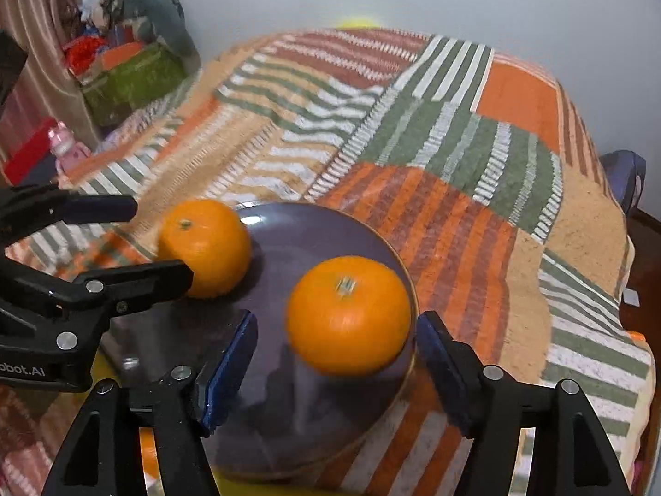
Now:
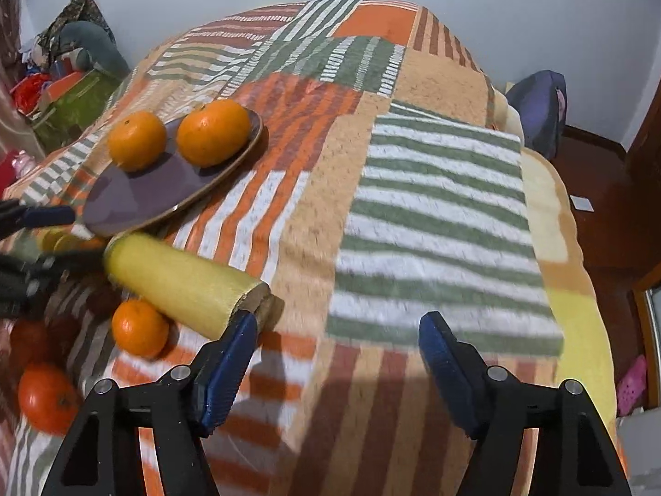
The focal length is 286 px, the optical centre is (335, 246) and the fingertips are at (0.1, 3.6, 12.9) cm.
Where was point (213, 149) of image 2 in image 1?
[353, 353]
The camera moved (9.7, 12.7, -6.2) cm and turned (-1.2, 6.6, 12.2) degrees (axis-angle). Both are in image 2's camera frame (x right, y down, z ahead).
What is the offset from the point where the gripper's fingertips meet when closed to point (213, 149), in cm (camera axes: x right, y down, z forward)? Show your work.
Match in image 1: (353, 353)
Lens distortion: too large to triangulate
Depth by eye ≈ 19.1 cm
Right of the camera ≈ -9.1 cm
Down from the camera ≈ -7.2 cm
From the fingertips = (right, down, depth) − fingertips = (-9.1, -7.2, 19.1) − (0.1, 3.6, 12.9) = (-9.2, -10.8, 6.2) cm
If I closed now, would that point be between the fingertips? no
